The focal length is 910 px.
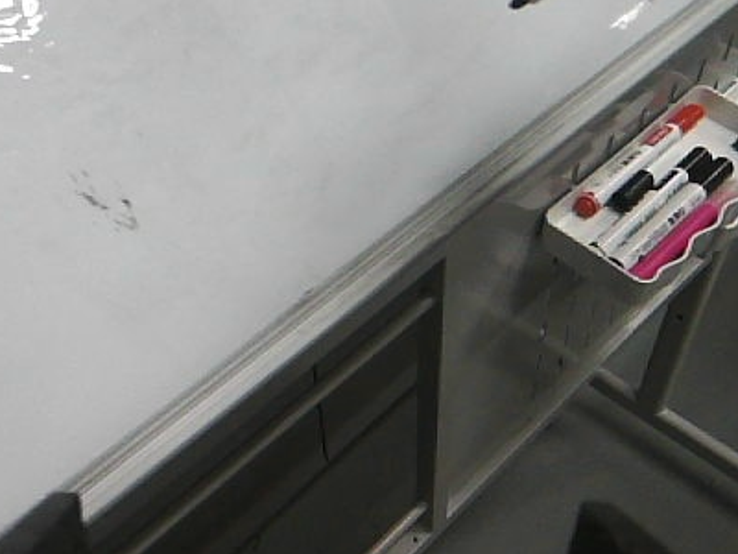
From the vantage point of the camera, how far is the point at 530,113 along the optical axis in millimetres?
467

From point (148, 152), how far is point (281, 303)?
0.09 m

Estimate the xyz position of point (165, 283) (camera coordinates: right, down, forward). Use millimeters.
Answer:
(-80, 3, 353)

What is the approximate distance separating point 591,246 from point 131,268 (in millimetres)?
349

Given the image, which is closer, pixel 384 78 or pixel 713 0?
pixel 384 78

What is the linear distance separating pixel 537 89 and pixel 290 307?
17.8cm

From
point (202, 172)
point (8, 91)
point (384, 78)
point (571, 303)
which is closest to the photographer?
point (8, 91)

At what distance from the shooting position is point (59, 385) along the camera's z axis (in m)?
0.33

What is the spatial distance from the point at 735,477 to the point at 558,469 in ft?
0.74

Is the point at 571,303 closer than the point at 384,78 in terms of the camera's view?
No

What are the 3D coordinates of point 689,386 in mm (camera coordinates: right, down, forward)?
(478, 165, 1387)

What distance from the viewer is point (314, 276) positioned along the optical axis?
39.6 cm

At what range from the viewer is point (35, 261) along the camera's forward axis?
0.32 meters

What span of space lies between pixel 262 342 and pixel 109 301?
70 millimetres

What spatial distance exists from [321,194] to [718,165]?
38.4cm

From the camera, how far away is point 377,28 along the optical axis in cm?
40.0

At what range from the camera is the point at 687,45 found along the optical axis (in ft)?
1.76

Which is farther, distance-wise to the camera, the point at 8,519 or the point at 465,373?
the point at 465,373

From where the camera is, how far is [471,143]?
0.44m

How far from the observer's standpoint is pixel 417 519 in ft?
2.48

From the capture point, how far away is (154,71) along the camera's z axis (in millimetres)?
340

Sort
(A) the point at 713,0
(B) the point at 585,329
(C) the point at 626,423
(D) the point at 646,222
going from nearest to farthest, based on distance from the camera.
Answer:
(A) the point at 713,0 → (D) the point at 646,222 → (B) the point at 585,329 → (C) the point at 626,423

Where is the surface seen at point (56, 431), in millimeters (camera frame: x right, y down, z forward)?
(-116, 57, 332)
